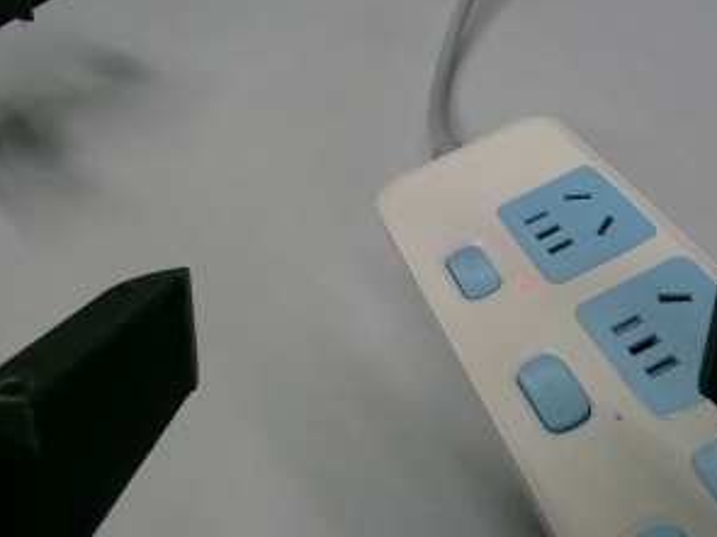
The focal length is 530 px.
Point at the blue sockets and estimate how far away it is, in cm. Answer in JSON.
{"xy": [574, 222], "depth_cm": 15.2}
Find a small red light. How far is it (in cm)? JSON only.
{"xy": [523, 283], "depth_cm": 14.4}
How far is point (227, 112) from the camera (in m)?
0.293
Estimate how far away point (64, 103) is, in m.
0.358
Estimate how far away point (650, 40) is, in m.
0.232
